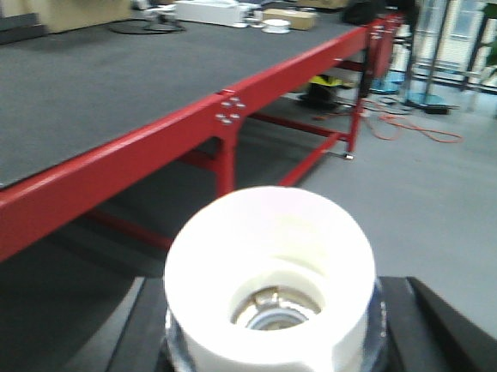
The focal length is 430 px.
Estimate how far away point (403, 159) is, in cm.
249.3
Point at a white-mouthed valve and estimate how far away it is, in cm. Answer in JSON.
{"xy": [270, 278], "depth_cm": 12.3}
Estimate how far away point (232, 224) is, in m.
0.12
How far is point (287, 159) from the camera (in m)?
2.50
